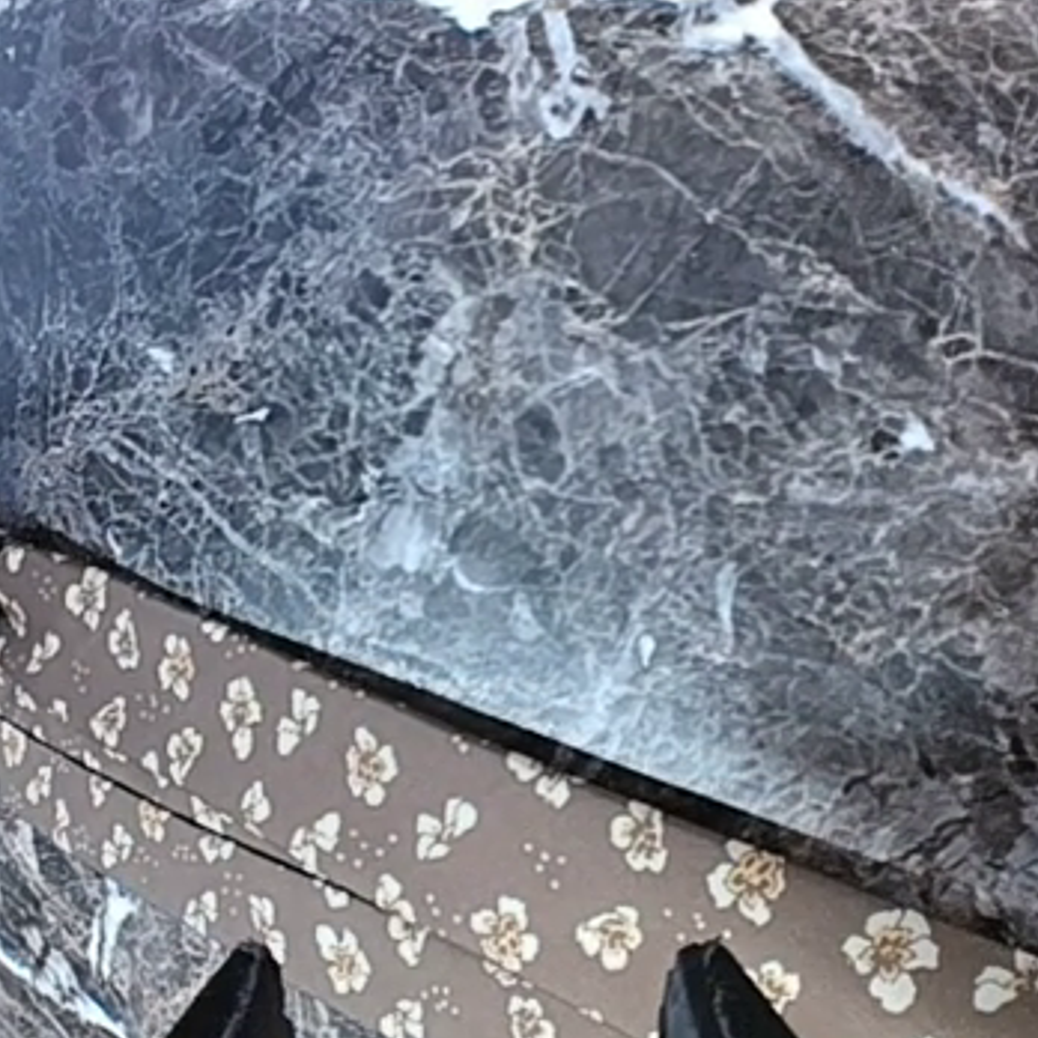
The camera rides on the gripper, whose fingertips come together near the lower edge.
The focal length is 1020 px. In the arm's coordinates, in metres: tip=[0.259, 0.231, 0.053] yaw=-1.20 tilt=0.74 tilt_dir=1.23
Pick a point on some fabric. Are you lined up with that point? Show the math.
Fabric: pixel (490, 908)
Spot straight below the gripper: (651, 874)
Offset right in the image ~ -0.026 m
Offset up in the image ~ -0.010 m
Image right, in the arm's axes = (cos(yaw), sin(yaw)) = (cos(-1.20), sin(-1.20)) = (0.362, -0.932)
Image up, in the arm's axes = (-sin(yaw), cos(yaw)) = (0.932, 0.362)
Move = offset right * image right + offset up * image up = -0.026 * (0.362, -0.932) + (-0.010) * (0.932, 0.362) = (-0.019, 0.021) m
New position = tip + move = (0.259, 0.231) + (-0.019, 0.021) = (0.240, 0.252) m
Length of the move = sqrt((-0.019)**2 + 0.021**2) = 0.028 m
Lined up (within 0.02 m)? 0.028 >= 0.02, so no
